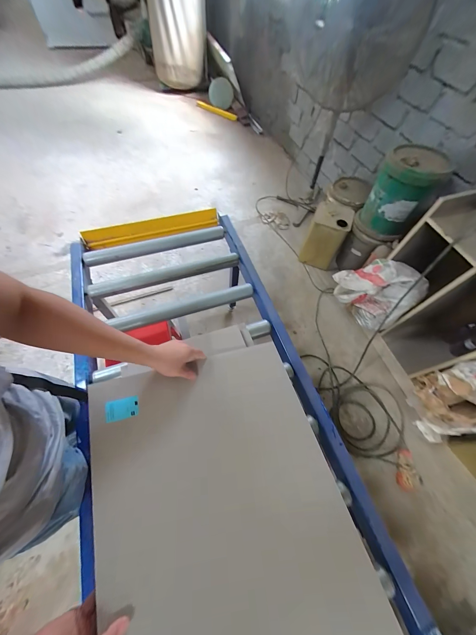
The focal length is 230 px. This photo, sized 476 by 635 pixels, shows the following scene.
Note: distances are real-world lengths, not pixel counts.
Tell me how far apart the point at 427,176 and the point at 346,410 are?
4.059 ft

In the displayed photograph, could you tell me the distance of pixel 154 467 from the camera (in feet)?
1.438

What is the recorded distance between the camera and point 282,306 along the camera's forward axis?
62.97 inches

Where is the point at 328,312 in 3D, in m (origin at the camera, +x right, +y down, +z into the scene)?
(0.601, -0.033, 1.531)

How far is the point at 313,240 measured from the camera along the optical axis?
4.986 feet

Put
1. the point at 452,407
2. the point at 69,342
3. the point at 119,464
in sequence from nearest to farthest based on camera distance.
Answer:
the point at 69,342 < the point at 119,464 < the point at 452,407

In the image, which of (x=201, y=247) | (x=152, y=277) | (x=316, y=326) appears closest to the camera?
(x=152, y=277)

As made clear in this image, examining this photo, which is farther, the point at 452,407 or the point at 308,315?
the point at 308,315

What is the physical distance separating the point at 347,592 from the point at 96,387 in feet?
2.154

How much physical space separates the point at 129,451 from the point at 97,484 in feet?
0.215

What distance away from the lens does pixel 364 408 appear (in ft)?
4.146

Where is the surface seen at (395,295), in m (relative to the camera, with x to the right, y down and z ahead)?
(0.798, -0.111, 1.167)

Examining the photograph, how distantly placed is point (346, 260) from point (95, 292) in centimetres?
156.5

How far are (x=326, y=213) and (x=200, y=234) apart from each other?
0.913 meters

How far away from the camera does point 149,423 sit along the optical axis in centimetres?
46.9

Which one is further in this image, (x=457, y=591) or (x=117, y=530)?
(x=457, y=591)

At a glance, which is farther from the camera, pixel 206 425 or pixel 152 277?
pixel 152 277

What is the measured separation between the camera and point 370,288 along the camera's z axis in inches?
45.90

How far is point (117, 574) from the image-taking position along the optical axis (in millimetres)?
349

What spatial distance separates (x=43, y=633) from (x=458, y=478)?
1572mm

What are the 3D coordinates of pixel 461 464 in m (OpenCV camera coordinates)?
(1.077, 0.707, 1.113)

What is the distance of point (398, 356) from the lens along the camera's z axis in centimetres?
141.9

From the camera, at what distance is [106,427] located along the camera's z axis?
0.451 m
